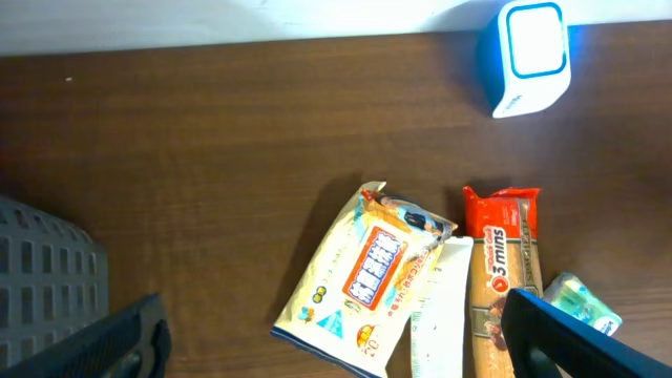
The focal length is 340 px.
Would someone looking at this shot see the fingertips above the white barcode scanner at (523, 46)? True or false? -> False.
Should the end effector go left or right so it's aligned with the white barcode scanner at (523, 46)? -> Right.
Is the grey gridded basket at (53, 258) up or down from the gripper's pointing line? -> Down.
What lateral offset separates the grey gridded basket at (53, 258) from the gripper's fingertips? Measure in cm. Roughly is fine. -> Left 25 centimeters.
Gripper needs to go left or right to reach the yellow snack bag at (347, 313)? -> Right.
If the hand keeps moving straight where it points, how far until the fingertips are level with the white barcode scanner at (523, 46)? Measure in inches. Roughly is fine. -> 15 inches.
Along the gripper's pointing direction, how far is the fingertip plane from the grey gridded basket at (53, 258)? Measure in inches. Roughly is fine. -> 7 inches.
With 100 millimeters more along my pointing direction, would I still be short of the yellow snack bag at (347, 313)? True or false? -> True.
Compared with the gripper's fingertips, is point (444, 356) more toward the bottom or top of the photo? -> Point (444, 356) is nearer the bottom of the photo than the gripper's fingertips.
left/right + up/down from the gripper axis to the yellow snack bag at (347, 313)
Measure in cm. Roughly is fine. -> Right 1 centimeter / down 21 centimeters.
